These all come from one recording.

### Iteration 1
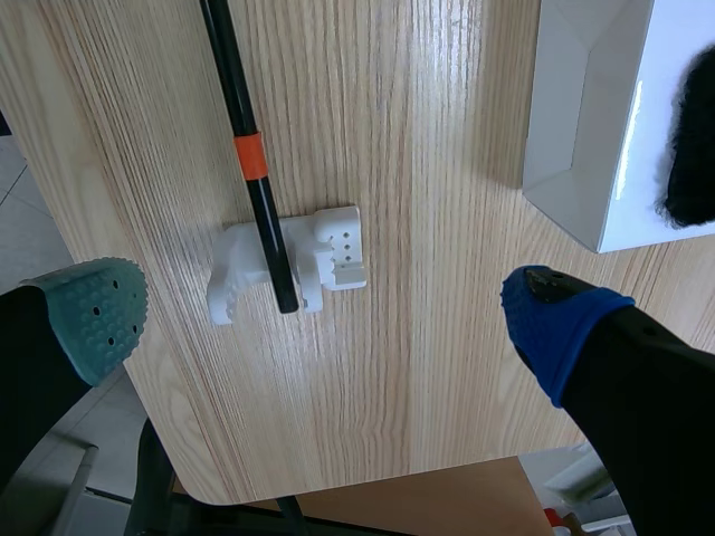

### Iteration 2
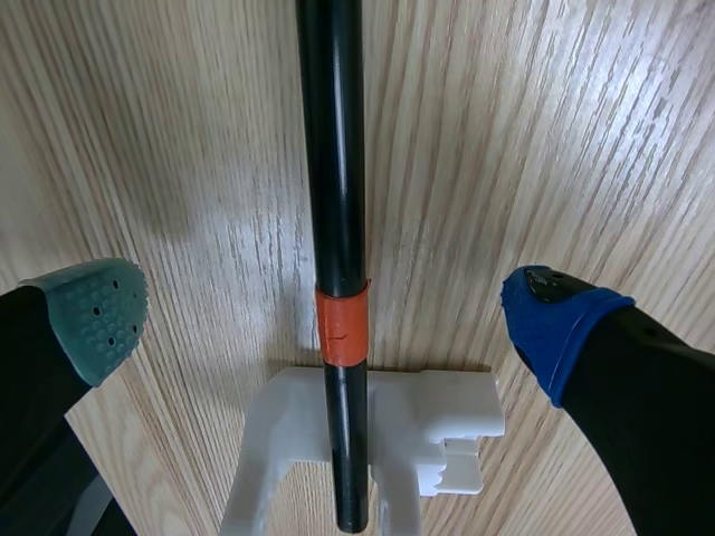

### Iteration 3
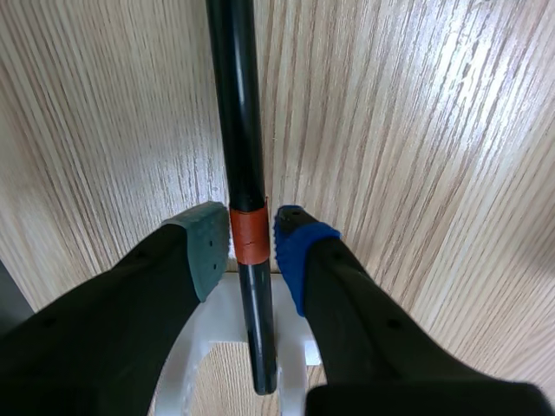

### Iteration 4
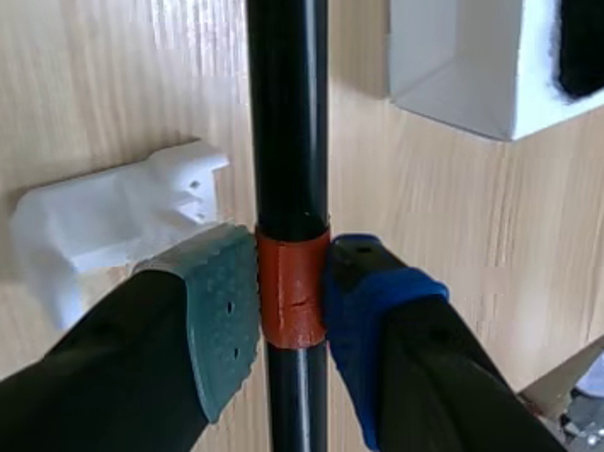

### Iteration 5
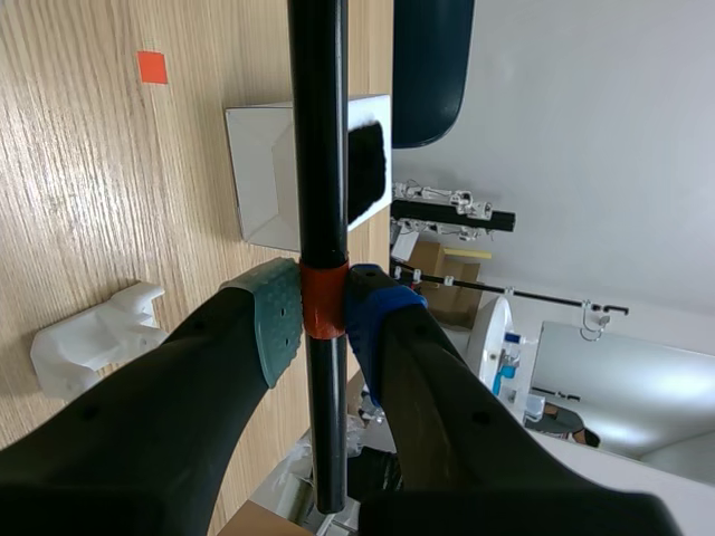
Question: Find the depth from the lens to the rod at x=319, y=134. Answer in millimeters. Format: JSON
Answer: {"result_mm": 104}

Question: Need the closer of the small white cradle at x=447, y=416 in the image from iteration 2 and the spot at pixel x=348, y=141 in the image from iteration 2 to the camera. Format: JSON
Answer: {"result": "spot at pixel x=348, y=141 in the image from iteration 2"}

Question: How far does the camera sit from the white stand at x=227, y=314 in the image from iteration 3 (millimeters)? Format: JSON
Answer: {"result_mm": 151}

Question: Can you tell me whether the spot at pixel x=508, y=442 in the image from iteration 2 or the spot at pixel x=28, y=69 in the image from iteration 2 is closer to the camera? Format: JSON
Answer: {"result": "spot at pixel x=28, y=69 in the image from iteration 2"}

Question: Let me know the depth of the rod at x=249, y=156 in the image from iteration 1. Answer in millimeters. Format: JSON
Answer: {"result_mm": 205}

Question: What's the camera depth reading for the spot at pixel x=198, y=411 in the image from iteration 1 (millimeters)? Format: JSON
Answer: {"result_mm": 326}

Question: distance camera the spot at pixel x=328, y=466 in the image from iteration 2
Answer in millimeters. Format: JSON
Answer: {"result_mm": 195}

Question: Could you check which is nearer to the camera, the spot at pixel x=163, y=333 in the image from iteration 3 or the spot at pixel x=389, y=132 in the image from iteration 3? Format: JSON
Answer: {"result": "spot at pixel x=163, y=333 in the image from iteration 3"}

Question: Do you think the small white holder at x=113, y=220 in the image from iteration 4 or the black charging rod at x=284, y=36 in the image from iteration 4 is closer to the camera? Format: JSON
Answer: {"result": "black charging rod"}

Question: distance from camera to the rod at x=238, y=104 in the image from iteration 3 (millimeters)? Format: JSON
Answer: {"result_mm": 87}

